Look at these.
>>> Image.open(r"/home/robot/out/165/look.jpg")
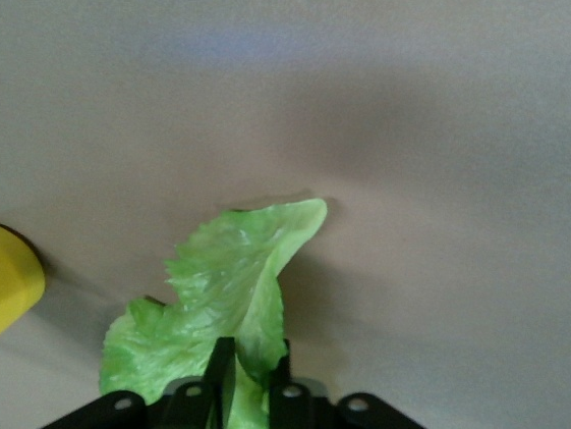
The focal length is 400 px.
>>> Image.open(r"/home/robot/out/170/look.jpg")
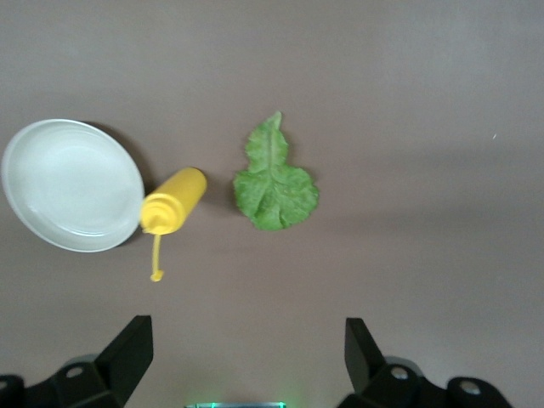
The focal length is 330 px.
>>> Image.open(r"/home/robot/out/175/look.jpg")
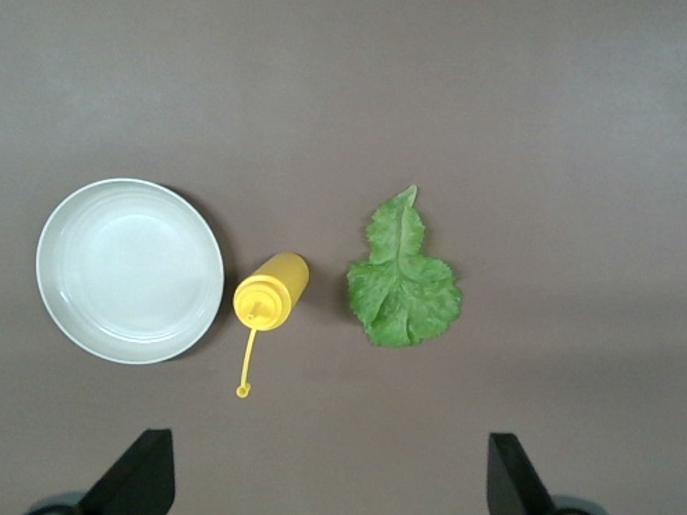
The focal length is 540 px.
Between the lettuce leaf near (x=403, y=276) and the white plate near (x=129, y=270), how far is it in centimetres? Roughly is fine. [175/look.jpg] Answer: 30 cm
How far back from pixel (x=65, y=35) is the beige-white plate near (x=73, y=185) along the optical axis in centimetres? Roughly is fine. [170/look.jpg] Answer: 6 cm
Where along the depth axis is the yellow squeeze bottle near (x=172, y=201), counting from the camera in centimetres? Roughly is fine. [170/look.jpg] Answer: 35 cm
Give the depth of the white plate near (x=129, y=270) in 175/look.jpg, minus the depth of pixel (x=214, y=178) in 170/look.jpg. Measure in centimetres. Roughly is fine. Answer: 11 cm
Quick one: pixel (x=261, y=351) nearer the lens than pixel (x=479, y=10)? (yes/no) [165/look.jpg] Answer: no
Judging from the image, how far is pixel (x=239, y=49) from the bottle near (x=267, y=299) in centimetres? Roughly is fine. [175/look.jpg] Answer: 28 cm
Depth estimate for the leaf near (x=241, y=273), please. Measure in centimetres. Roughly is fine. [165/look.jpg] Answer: 15 cm
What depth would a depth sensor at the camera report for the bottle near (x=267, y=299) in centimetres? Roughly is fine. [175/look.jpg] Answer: 43 cm
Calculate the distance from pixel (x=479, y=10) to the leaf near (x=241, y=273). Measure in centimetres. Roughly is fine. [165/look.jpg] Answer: 11 cm
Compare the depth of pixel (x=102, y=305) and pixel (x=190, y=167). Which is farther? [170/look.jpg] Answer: pixel (x=102, y=305)
